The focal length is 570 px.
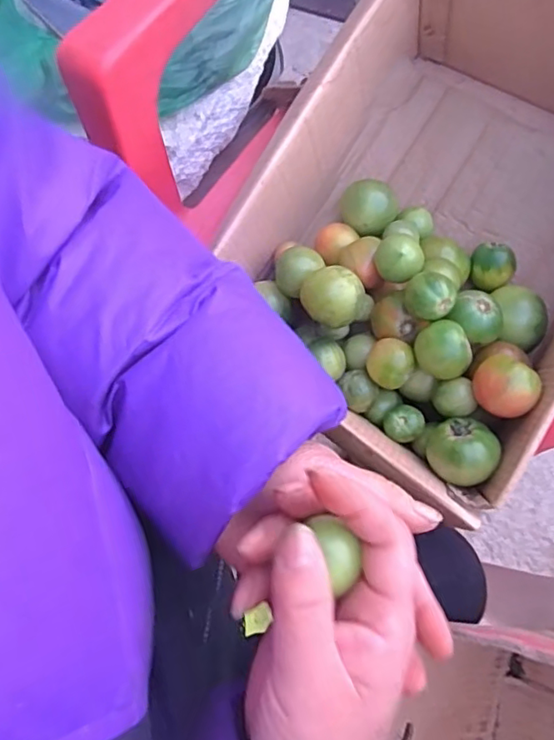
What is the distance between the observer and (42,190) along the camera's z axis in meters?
0.288

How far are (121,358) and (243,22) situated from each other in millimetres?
530

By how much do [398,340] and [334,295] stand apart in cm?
6.8

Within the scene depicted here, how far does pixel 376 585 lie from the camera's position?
0.772ft

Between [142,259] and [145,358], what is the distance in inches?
2.11

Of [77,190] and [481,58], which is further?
[481,58]

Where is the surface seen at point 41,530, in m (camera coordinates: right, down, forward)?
(-0.072, 0.049, 0.184)

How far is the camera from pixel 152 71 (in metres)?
0.487

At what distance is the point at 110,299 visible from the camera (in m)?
0.284

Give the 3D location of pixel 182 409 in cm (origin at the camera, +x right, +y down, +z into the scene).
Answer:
(-4.4, 1.8, 27.4)

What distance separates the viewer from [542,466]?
992 mm

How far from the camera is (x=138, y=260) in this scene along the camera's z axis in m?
0.298

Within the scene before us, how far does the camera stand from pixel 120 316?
11.20 inches

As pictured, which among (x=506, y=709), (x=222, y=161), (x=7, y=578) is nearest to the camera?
(x=7, y=578)

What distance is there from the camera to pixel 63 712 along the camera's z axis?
18.4cm

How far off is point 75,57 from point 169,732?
45.1cm

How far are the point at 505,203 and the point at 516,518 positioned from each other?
0.607 metres

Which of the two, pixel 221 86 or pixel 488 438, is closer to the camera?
pixel 488 438

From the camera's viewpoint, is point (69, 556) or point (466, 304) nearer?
point (69, 556)

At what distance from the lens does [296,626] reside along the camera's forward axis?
0.730 ft

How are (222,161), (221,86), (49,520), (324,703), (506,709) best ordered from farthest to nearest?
(222,161)
(221,86)
(506,709)
(324,703)
(49,520)

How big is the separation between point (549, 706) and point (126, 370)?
0.463m

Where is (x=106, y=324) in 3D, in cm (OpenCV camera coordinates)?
(-8.3, -2.2, 28.3)
